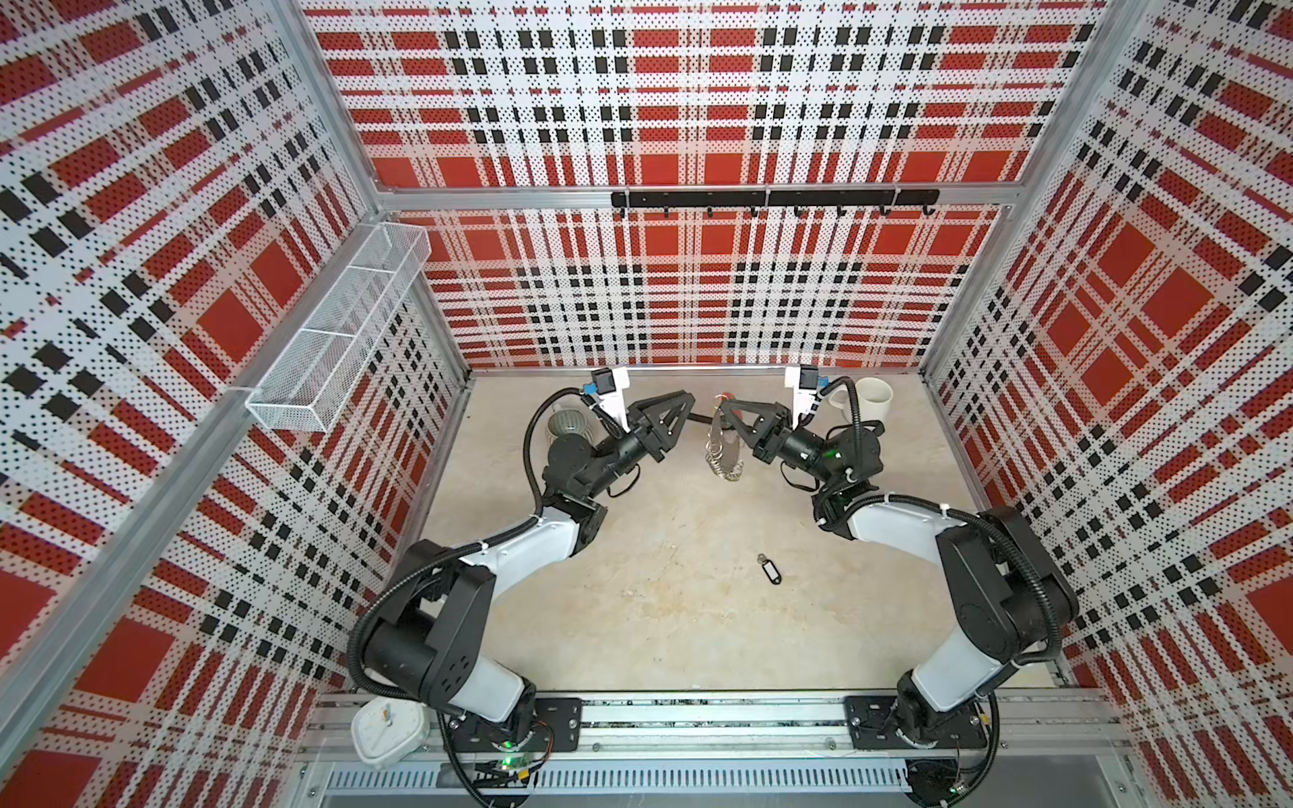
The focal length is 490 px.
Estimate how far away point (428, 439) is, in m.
1.142
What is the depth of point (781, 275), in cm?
109.7
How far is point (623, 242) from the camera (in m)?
1.027
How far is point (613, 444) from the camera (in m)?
0.693
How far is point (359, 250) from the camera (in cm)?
84.0
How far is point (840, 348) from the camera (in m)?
1.263
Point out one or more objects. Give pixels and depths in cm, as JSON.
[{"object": "black key fob", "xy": [768, 565], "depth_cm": 90.8}, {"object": "white wire mesh basket", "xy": [350, 316], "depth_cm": 80.3}]
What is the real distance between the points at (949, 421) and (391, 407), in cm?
125.1
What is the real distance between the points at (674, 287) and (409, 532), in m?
0.770
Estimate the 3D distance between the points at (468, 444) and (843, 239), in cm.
92.8
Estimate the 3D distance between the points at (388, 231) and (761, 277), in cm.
74.7
